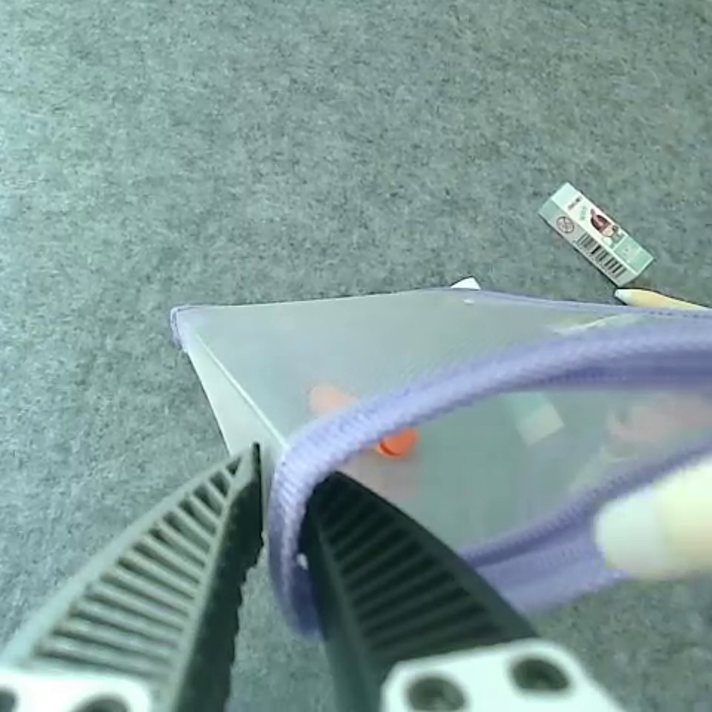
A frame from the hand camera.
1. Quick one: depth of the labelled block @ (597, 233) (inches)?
Roughly 14.0 inches
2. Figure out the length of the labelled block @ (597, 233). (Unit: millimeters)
Roughly 61 millimeters
